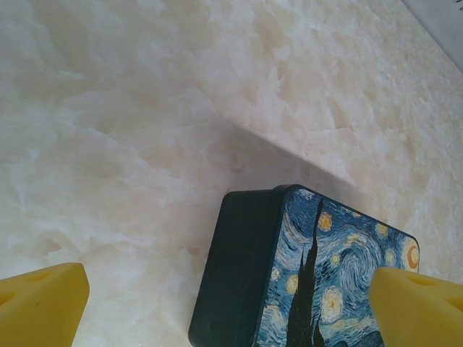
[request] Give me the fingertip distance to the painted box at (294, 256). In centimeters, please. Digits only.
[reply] 9.0
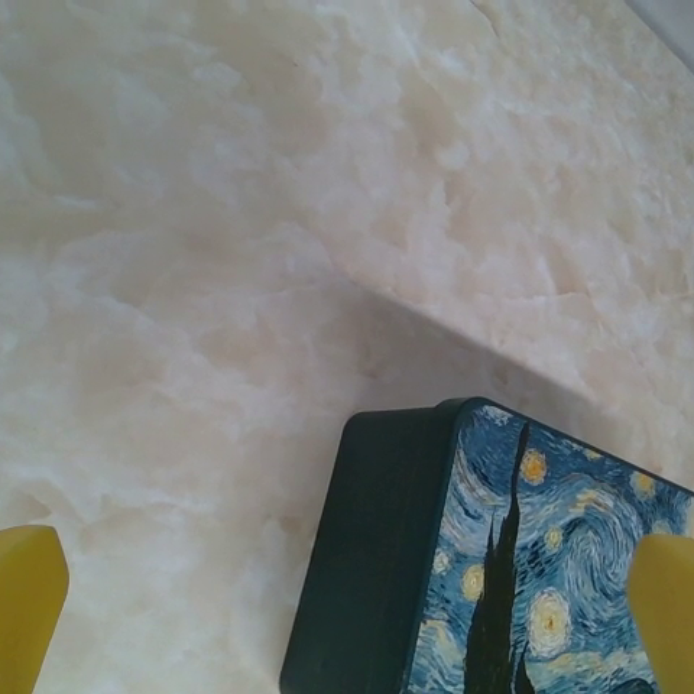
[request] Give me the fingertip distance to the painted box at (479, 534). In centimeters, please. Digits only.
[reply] 10.8
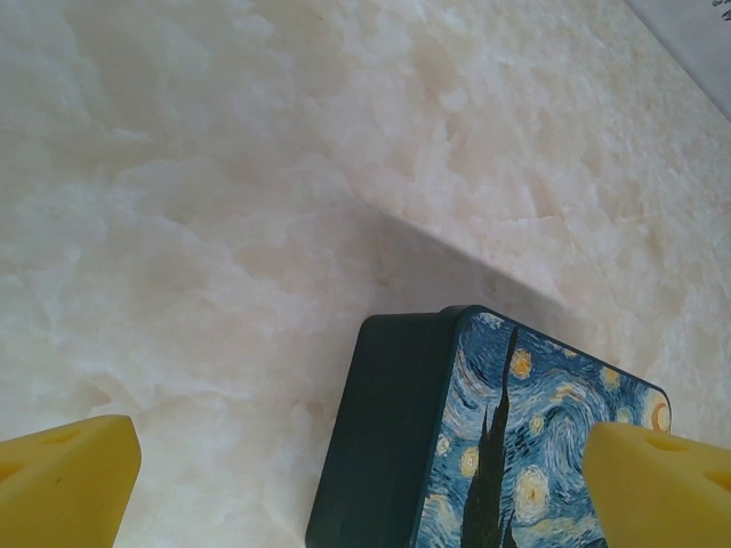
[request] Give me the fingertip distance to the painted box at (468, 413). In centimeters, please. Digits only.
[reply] 9.2
